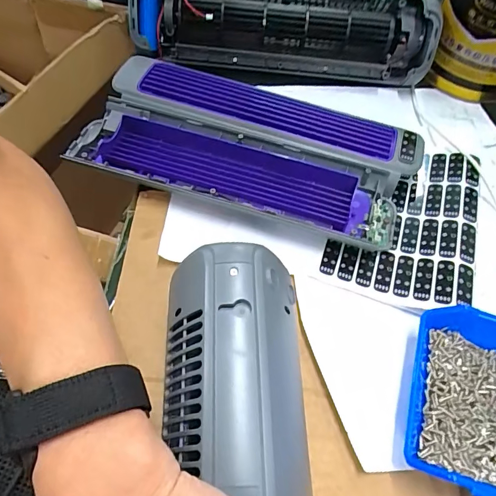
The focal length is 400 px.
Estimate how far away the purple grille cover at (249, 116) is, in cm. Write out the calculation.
Edges: (115, 74), (422, 157)
Real size ~ 29.3 cm
Size in pixels = sqrt((422 - 115)**2 + (157 - 74)**2) = 318 px
Distance from the camera = focal length * real size / size in pixels = 400 * 29.3 / 318 = 36.9 cm
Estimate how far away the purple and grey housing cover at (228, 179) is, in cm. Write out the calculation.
Edges: (82, 128), (394, 221)
Real size ~ 28.4 cm
Size in pixels = sqrt((394 - 82)**2 + (221 - 128)**2) = 326 px
Distance from the camera = focal length * real size / size in pixels = 400 * 28.4 / 326 = 34.8 cm
